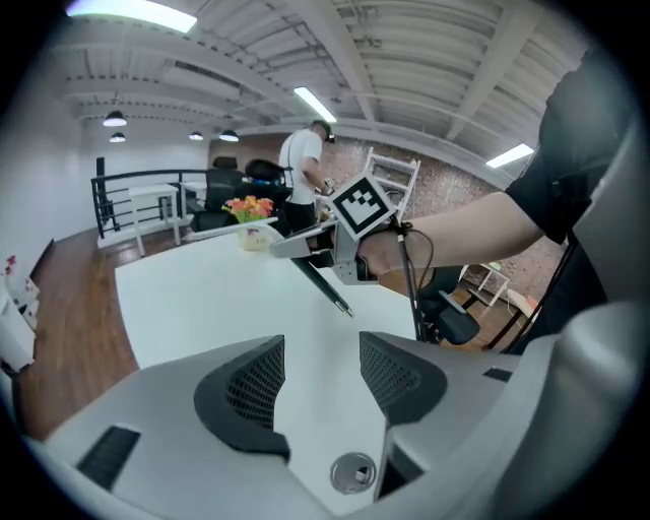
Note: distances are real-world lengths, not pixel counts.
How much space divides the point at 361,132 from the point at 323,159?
117.8 centimetres

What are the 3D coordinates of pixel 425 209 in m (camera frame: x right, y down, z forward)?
(2.288, -1.140, 3.069)

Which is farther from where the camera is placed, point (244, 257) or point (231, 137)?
point (231, 137)

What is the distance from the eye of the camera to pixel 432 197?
9.592ft

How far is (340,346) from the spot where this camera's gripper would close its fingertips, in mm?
228

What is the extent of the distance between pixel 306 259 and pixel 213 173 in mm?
2264

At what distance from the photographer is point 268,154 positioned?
407.2 centimetres

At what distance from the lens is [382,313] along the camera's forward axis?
417 millimetres

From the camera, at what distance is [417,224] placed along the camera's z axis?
0.200 meters

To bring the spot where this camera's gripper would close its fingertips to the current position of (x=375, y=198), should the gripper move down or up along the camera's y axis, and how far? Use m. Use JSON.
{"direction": "up", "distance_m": 0.125}

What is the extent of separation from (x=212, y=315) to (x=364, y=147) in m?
4.195

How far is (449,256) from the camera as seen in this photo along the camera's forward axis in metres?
0.191

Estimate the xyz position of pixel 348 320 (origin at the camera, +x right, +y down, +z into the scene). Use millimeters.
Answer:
(59, 154, 368)

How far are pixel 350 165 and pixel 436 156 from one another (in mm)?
2010

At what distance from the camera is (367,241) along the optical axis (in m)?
0.204

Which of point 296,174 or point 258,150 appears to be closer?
point 296,174

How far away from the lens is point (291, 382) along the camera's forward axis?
0.693ft

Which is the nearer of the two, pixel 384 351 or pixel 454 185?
pixel 384 351

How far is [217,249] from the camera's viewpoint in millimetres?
495

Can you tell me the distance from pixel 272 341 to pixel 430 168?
412.7 cm

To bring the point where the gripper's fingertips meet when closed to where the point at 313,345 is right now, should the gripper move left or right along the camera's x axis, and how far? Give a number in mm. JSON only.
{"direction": "left", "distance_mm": 32}

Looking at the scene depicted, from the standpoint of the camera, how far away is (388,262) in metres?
0.216

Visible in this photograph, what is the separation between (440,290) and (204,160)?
7284 mm

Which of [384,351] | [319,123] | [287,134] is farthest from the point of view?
[287,134]

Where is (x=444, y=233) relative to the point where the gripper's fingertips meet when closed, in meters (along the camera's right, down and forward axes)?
(0.160, -0.090, 0.073)

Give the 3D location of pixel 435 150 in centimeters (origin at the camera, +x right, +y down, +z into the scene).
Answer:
(243.8, -241.3, 254.4)

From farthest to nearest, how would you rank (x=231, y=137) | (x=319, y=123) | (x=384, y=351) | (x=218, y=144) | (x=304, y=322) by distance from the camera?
(x=218, y=144), (x=231, y=137), (x=319, y=123), (x=304, y=322), (x=384, y=351)
